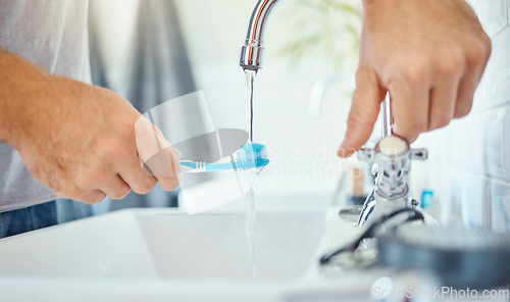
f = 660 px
Judging by the image, how wide do you think the toothbrush is? -> Width-wise, the toothbrush comes in at 0.6in.
Estimate how far from the lens the blue toothbrush head is. -> Looking through the camera, the blue toothbrush head is about 24.1in away.
